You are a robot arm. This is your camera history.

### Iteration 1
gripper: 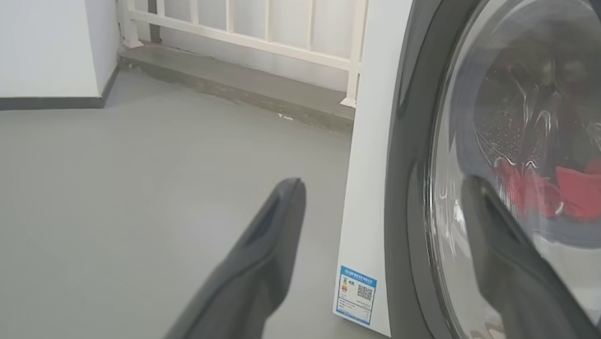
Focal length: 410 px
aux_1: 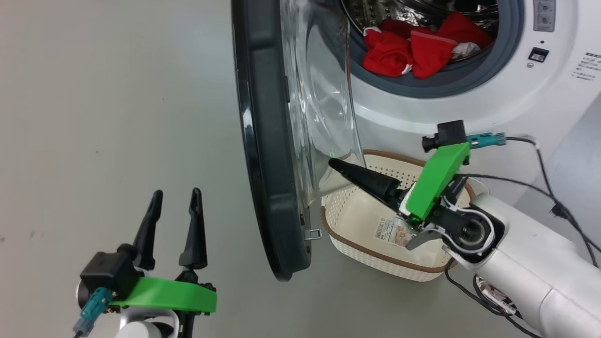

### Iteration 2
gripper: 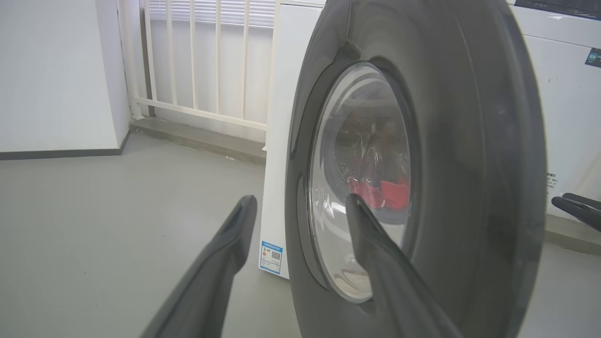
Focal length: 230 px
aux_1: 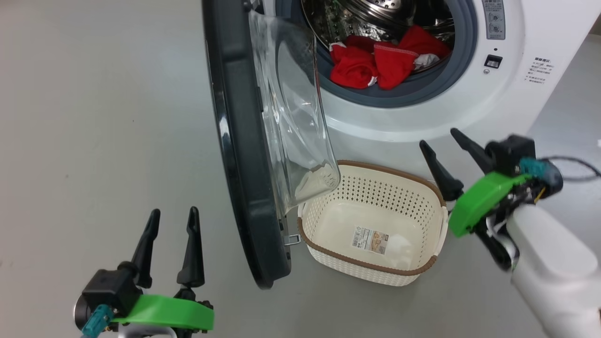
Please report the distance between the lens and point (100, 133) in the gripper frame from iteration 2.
about 1.31 m
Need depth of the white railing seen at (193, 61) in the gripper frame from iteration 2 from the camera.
about 1.26 m
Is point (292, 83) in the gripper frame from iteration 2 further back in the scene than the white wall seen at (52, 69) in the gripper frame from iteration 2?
no
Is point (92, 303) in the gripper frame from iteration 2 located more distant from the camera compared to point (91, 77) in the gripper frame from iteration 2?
no
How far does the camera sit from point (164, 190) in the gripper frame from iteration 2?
about 1.08 m
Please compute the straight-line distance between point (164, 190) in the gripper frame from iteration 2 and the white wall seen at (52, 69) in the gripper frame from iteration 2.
about 0.91 m
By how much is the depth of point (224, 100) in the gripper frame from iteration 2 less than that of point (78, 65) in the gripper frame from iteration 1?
0.21 m
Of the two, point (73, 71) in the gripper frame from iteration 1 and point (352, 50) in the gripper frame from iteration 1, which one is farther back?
point (73, 71) in the gripper frame from iteration 1
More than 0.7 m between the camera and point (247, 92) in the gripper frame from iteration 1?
yes
